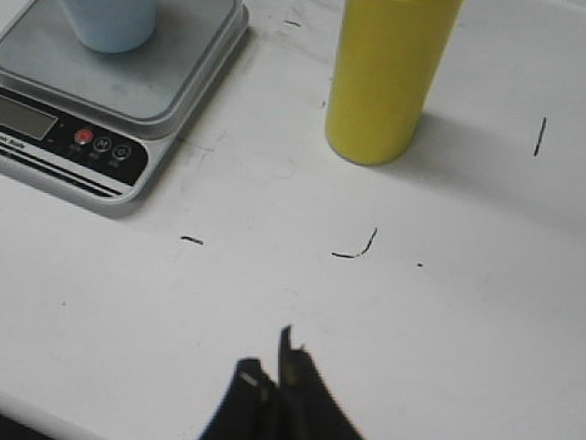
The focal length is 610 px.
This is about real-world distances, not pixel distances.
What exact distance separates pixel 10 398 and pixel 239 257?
15.5cm

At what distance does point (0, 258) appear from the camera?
1.249ft

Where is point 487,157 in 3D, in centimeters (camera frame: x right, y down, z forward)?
(13.8, -4.4, 44.9)

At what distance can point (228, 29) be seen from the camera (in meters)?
0.45

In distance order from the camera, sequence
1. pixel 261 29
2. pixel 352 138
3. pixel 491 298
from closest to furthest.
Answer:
pixel 491 298, pixel 352 138, pixel 261 29

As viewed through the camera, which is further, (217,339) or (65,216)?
(65,216)

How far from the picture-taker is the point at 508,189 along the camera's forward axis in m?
0.44

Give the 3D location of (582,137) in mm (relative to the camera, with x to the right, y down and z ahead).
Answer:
(210, -60, 464)

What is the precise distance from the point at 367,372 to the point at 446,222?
0.394 feet

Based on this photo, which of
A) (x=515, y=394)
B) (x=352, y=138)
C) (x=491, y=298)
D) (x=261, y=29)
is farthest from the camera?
(x=261, y=29)

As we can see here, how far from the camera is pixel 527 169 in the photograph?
1.463 feet

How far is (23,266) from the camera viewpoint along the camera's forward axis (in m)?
0.38

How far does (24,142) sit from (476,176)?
0.31 metres

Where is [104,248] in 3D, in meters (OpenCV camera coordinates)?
(-0.121, 0.018, 0.390)

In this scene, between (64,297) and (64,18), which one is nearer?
(64,297)

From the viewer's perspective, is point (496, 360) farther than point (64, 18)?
No

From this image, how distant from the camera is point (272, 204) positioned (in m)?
0.42

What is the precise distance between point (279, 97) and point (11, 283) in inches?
8.98

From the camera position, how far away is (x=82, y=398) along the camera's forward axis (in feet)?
1.12

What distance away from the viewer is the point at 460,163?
0.45 meters

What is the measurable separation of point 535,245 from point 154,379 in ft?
0.84

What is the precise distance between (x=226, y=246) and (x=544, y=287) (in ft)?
0.67

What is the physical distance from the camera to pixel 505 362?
37.0 cm
